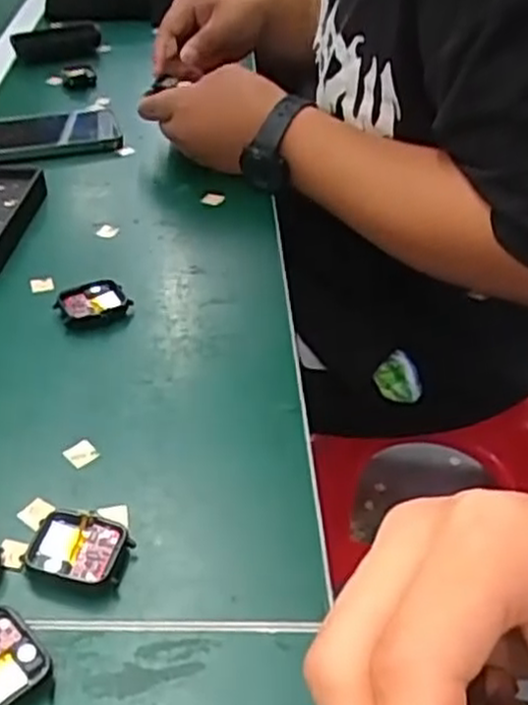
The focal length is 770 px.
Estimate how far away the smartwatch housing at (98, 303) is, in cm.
51.6
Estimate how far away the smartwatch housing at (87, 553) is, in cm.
36.1
